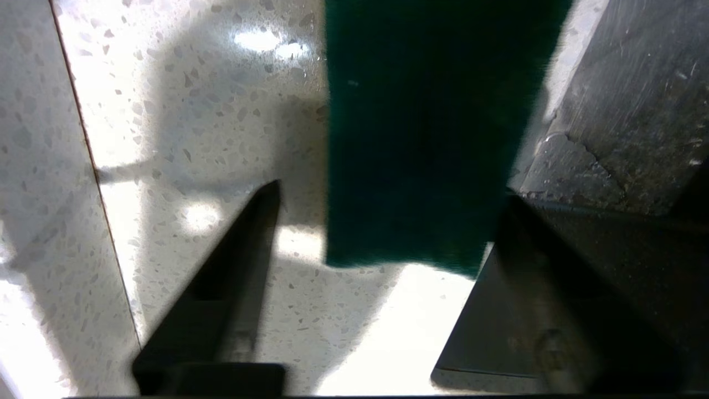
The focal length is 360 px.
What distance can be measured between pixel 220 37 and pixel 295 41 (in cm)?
2.3

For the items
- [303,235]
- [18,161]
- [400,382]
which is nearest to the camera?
[18,161]

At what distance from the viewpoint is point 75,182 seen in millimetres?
126

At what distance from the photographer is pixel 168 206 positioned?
14.3cm

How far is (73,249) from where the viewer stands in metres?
0.129

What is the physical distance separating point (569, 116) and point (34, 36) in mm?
413

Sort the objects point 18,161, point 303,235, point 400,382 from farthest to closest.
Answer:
point 400,382
point 303,235
point 18,161

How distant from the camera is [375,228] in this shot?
4.34 inches

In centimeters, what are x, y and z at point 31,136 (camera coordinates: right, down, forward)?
(-9.6, -2.0, 10.6)

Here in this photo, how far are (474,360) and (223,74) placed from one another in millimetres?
210

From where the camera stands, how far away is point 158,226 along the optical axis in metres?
0.148

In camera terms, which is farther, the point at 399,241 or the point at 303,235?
the point at 303,235

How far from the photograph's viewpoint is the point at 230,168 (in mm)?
134

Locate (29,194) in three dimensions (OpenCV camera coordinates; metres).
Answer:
(-0.098, -0.003, 0.107)

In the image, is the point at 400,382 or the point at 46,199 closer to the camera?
the point at 46,199

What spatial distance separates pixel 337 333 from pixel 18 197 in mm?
137

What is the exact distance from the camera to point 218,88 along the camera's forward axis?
0.119 meters

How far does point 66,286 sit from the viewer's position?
0.128m

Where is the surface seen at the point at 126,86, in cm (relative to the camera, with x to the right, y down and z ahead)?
(-7.6, -3.9, 11.8)

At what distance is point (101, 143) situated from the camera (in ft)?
0.420

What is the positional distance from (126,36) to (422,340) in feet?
0.596

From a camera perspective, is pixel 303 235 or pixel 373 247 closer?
pixel 373 247
